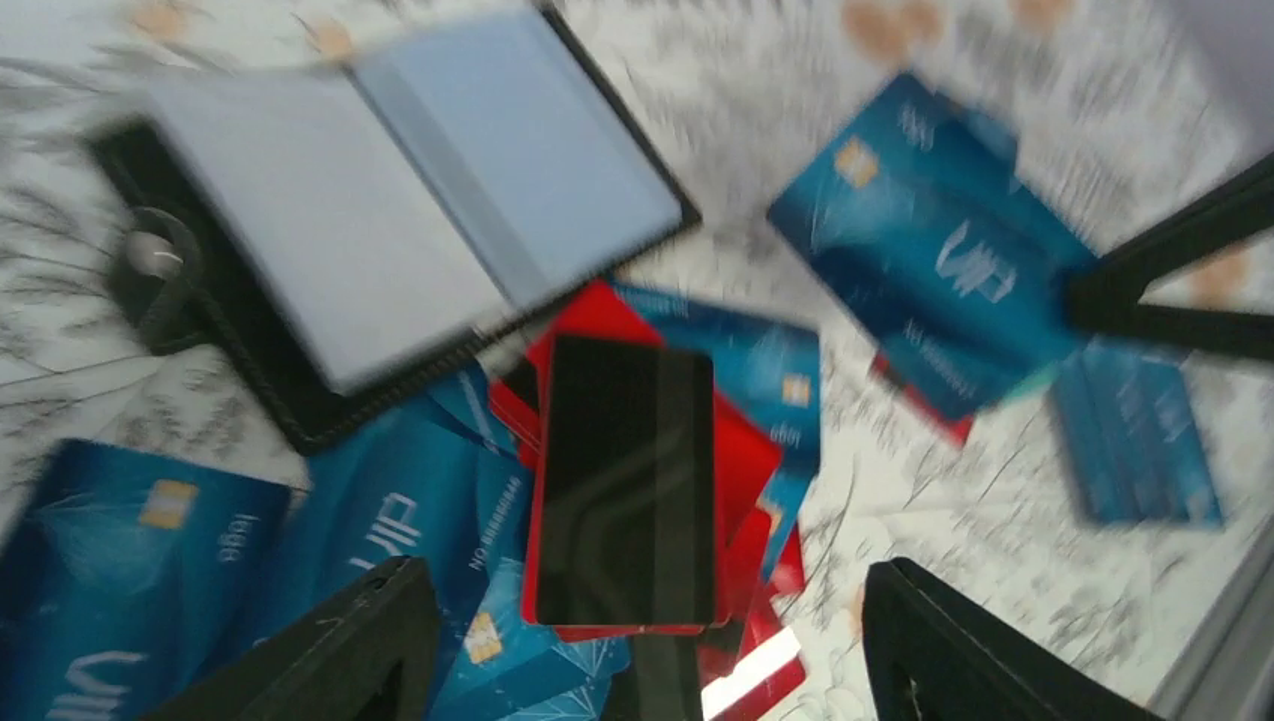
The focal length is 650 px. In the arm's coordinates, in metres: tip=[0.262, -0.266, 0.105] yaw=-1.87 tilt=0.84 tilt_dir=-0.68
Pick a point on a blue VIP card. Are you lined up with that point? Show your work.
Blue VIP card: at (134, 552)
Spot straight below the gripper: (523, 587)
Error right in the image: about -0.094 m
Error up in the image: about 0.009 m
Image right, in the arm's axes = (cos(yaw), sin(yaw)) = (cos(-1.87), sin(-1.87)) = (-0.295, -0.956)
Image up, in the arm's axes = (-sin(yaw), cos(yaw)) = (0.956, -0.295)
Move = error right * image right + error up * image up = -0.094 * (-0.295, -0.956) + 0.009 * (0.956, -0.295) = (0.036, 0.087) m
New position = tip + move = (0.262, -0.266) + (0.036, 0.087) = (0.298, -0.179) m
Length of the move = sqrt(0.036^2 + 0.087^2) = 0.094 m
Lined up (within 0.02 m)? 0.094 >= 0.02, so no
